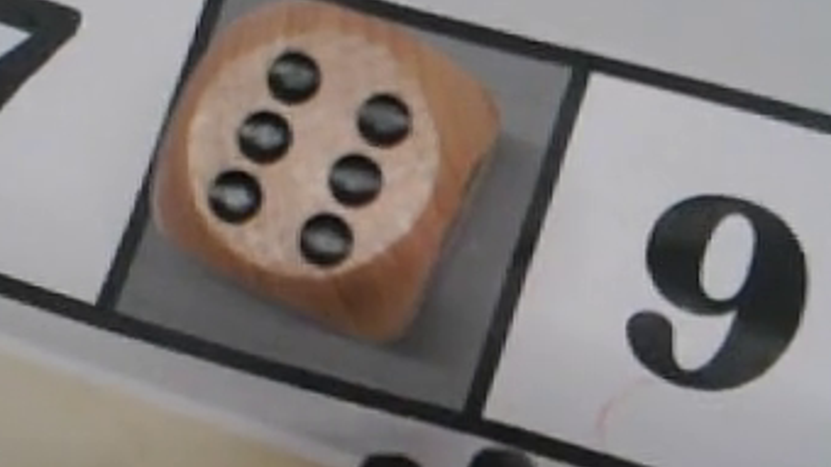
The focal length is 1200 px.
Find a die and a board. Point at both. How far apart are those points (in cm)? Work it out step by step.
Die: at (328, 140), depth ≈ 11.6 cm
Board: at (812, 275), depth ≈ 14.1 cm
Difference in the image plane ≈ 5.6 cm
Depth difference = 14.1 − 11.6 = 2.5 cm
Total distance = √(difference in the image plane² + depth difference²) = √(5.6² + 2.5²) = 6.1 cm
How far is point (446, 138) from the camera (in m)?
0.117
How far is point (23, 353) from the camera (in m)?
0.146
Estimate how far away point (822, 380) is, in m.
0.140
